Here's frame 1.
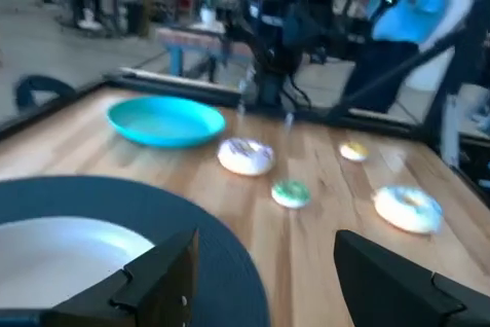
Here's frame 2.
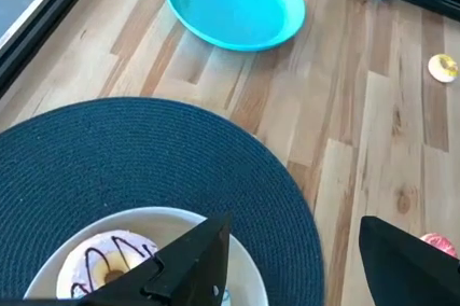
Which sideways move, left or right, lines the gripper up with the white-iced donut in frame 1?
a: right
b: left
a
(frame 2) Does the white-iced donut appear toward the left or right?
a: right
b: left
b
